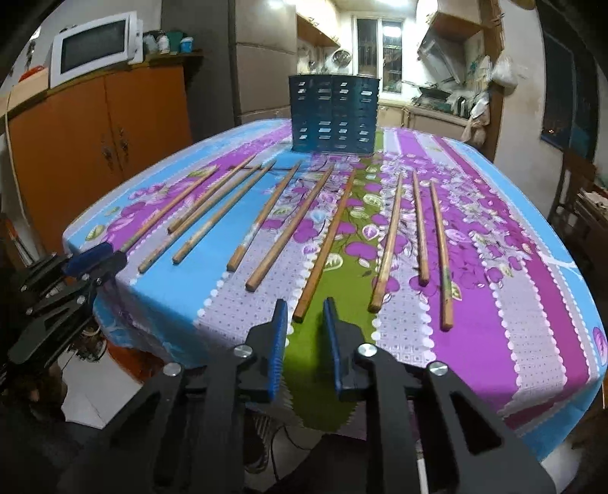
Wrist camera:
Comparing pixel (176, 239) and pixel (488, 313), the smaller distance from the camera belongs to pixel (488, 313).
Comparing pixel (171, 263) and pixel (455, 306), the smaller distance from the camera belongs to pixel (455, 306).
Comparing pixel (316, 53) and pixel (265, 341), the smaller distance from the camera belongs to pixel (265, 341).
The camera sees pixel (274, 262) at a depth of seventeen centimetres.
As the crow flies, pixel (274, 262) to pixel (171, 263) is nine centimetres.
